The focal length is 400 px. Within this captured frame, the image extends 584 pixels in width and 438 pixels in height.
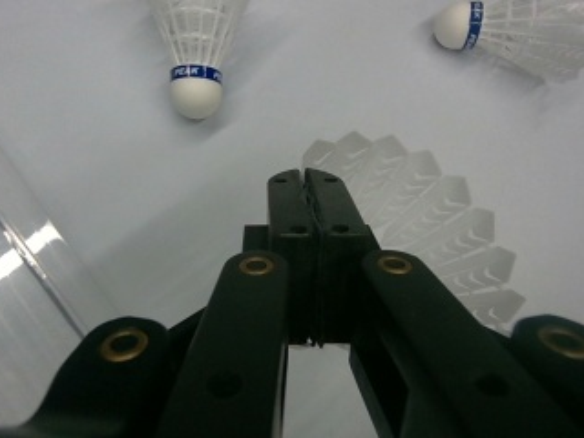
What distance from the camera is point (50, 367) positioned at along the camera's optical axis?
16.5cm

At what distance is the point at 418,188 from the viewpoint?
16.1 centimetres

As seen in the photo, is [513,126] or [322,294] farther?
[513,126]

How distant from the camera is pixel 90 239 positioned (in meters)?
0.183

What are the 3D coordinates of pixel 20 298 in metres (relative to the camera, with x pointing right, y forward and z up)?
(-0.121, 0.170, -0.035)

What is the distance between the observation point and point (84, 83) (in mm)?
203

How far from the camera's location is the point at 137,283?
0.596 feet

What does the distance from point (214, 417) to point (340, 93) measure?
210 millimetres

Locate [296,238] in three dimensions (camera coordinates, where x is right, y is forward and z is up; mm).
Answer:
(1, 87, -4)

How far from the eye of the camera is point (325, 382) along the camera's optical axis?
0.186 meters

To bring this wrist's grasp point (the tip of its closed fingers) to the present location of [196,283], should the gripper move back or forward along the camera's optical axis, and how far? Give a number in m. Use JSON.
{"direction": "forward", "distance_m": 0.075}

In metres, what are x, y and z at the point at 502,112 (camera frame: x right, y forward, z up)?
(0.129, 0.248, 0.066)

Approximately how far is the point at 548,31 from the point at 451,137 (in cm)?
7.3

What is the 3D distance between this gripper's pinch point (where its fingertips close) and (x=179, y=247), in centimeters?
9.9

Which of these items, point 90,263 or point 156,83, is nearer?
point 90,263

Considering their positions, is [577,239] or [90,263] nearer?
[90,263]

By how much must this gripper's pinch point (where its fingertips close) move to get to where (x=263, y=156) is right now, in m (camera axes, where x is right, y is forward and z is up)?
(-0.020, 0.099, 0.036)

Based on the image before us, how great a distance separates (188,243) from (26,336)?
0.080 m

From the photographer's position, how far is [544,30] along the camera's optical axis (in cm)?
22.1

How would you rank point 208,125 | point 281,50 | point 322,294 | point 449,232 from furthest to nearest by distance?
point 281,50 → point 208,125 → point 449,232 → point 322,294

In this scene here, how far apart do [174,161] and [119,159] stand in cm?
2.7

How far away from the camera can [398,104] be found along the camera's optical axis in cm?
23.6

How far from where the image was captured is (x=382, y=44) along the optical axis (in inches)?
9.66

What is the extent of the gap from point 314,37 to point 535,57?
12.7 centimetres

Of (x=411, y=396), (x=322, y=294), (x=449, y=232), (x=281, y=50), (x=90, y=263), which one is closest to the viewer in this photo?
(x=411, y=396)

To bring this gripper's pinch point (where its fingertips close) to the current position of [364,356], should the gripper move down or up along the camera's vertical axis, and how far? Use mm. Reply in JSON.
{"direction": "down", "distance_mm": 26}

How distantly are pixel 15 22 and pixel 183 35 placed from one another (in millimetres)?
100
